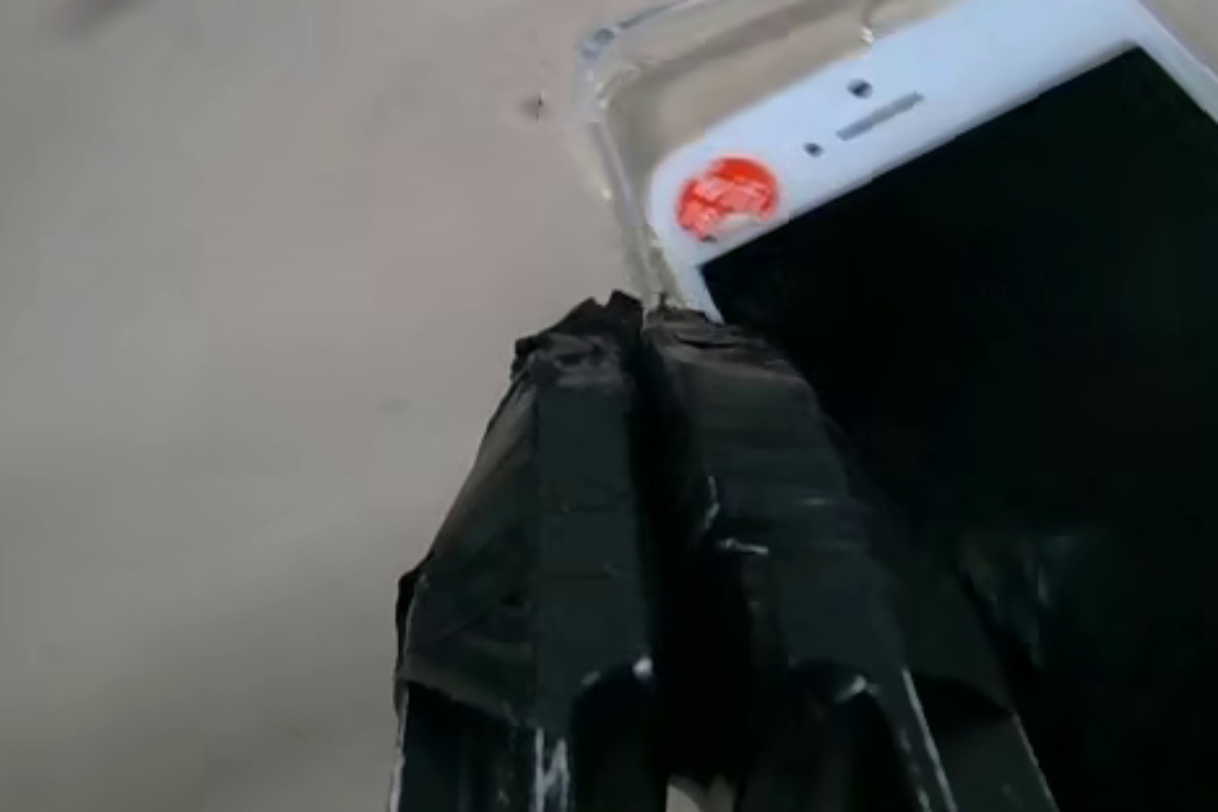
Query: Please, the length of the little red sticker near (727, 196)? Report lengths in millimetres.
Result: My estimate is 12 mm.
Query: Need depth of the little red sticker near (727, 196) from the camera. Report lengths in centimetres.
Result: I'd say 12.3 cm.
